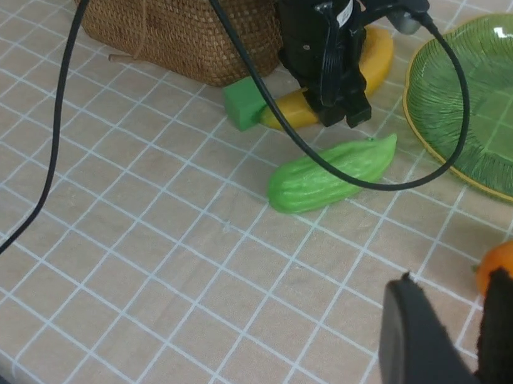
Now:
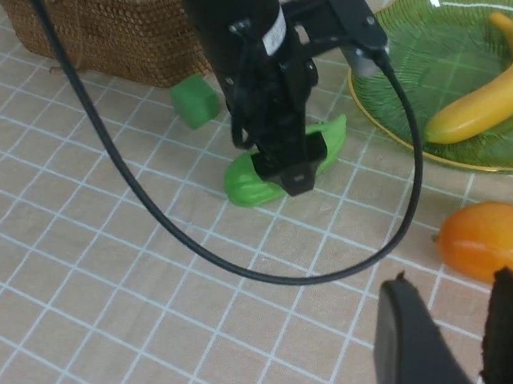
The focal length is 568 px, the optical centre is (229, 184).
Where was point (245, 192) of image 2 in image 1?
[286, 199]
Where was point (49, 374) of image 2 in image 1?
[75, 353]
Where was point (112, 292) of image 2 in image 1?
[144, 280]
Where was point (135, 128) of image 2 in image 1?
[183, 123]
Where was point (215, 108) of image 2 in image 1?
[263, 115]
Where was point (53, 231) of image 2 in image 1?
[93, 213]
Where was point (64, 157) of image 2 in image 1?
[112, 142]
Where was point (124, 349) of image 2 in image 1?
[151, 337]
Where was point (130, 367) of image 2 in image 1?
[155, 356]
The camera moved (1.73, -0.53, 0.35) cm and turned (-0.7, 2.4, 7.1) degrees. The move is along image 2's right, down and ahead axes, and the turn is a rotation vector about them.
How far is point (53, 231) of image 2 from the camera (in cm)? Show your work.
Match in image 1: (93, 213)
Lens distortion: small
With the camera's turn undone = (93, 213) rotated by (0.7, -2.4, -7.1) degrees = (72, 225)
Parallax in x = 72 - 53 = 19 px
Pixels from centre = 72 - 229 = -157 px
Depth = (focal length * move right - pixels from centre * move ahead) / parallax = (568 * 1.73 - (-157) * 0.35) / 19 = (982.64 - (-54.95)) / 19 = 1037.59 / 19 = 54.6 cm
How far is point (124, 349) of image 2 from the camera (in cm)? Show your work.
Match in image 1: (151, 337)
Lens distortion: small
With the camera's turn undone = (151, 337) rotated by (0.7, -2.4, -7.1) degrees = (146, 340)
Parallax in x = 146 - 124 = 22 px
Pixels from centre = 146 - 229 = -83 px
Depth = (focal length * move right - pixels from centre * move ahead) / parallax = (568 * 1.73 - (-83) * 0.35) / 22 = (982.64 - (-29.05)) / 22 = 1011.69 / 22 = 46.0 cm
